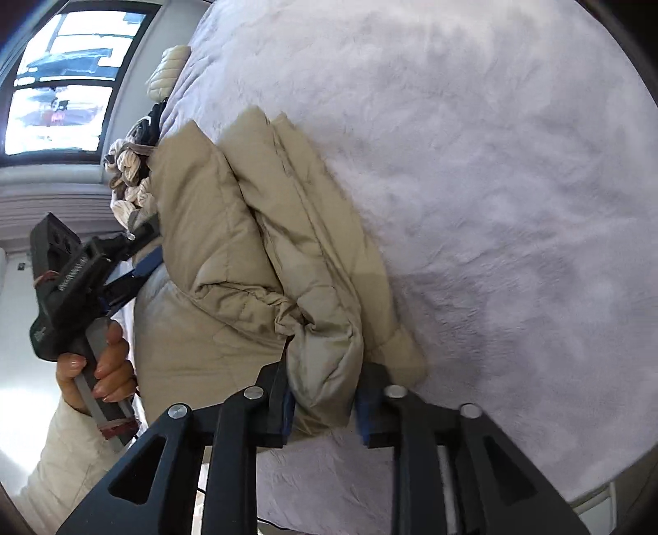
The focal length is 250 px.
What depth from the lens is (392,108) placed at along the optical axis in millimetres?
137

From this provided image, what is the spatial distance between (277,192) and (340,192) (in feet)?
0.14

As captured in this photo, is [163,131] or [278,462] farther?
[163,131]

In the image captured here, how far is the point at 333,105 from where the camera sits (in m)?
0.17

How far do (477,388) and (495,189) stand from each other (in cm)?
10.9

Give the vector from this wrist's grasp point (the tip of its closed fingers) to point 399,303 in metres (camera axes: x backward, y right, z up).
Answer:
(-0.027, 0.043, 0.024)

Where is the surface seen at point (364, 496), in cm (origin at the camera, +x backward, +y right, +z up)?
(-15.2, 3.0, -17.1)

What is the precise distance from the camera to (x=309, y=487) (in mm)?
193

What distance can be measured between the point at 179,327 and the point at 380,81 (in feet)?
0.83

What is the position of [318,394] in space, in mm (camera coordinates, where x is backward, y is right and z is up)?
(-91, -4, -42)

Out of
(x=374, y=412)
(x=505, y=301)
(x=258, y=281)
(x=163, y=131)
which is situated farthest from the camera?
(x=163, y=131)

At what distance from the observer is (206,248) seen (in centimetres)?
16.7

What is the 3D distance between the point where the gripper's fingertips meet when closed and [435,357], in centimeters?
6.3

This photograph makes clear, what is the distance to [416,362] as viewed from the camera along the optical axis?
13.9cm

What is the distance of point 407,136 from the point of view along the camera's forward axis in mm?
133

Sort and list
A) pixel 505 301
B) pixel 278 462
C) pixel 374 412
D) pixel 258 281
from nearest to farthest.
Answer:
1. pixel 374 412
2. pixel 505 301
3. pixel 258 281
4. pixel 278 462

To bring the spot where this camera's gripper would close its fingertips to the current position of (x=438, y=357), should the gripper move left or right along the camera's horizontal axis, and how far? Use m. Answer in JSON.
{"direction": "right", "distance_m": 0.063}

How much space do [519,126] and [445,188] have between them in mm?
61

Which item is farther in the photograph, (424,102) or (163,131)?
(163,131)

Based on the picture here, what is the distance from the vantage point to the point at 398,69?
12.8 cm

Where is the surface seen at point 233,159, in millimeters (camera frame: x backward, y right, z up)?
(-172, -73, 95)

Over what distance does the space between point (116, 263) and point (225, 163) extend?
134 mm

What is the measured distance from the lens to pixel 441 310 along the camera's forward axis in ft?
0.44

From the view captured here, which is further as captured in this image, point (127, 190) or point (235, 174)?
point (127, 190)

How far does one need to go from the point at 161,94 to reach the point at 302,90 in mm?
1094

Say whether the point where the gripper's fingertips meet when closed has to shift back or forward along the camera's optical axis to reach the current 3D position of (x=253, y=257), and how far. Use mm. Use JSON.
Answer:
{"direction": "forward", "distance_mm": 30}

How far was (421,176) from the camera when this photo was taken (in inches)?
5.15
